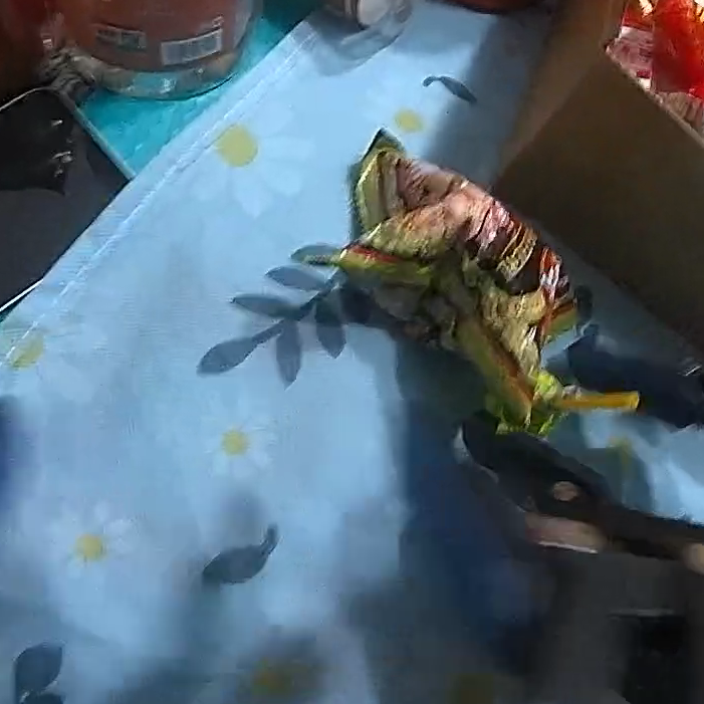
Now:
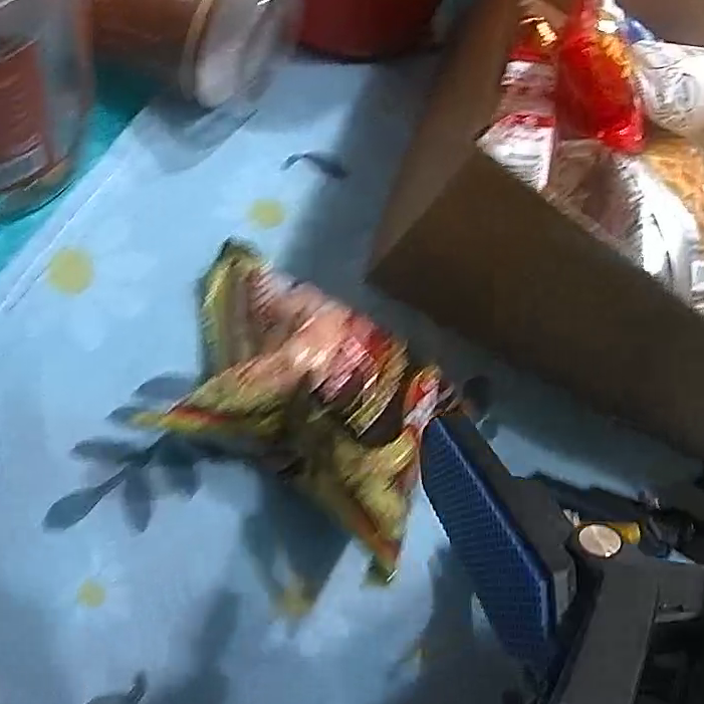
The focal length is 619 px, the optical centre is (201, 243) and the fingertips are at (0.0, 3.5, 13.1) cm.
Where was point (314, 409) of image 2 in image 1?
[466, 258]
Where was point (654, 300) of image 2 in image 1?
out of view
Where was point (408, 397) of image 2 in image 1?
[541, 262]
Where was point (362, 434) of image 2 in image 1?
[508, 281]
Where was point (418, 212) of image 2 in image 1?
[547, 115]
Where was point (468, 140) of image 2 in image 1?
[596, 49]
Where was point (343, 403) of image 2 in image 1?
[493, 253]
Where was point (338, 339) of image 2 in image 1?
[487, 202]
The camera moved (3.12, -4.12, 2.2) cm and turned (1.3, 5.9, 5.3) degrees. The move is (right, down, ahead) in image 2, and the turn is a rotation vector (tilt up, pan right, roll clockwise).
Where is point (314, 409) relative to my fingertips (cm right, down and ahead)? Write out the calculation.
In image 1: (466, 258)
Lens distortion: large, but it has little effect on this depth
Without the rotation = (466, 258) rotated by (-1.3, -5.9, -5.3) degrees = (395, 250)
Parallax in y = 250 − 409 = -159 px
Pixels from centre = 250 − 243 = 7 px
Depth = (focal length × move down − pixels from centre × move ahead) ÷ parallax = (619 × (-4.12) − 7 × 2.2) ÷ (-159) = (-2550.28 − 15.4) ÷ (-159) = -2565.68 ÷ (-159) = 16.1 cm
Right of the camera ≈ 3.1 cm
Down from the camera ≈ 4.5 cm
Offset = (right, down, depth) − fingertips = (3.1, 4.5, 16.1) − (0.0, 3.5, 13.1) = (3.1, 1.0, 3.0) cm
Between the fingers? no
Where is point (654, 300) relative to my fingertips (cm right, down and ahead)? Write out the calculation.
In image 1: out of view, so can't triangulate
Depth ≈ 14.6 cm
Right of the camera ≈ 13.3 cm
Down from the camera ≈ 1.7 cm
Offset = (right, down, depth) − fingertips = (13.3, 1.7, 14.6) − (0.0, 3.5, 13.1) = (13.3, -1.8, 1.5) cm
Between the fingers? no
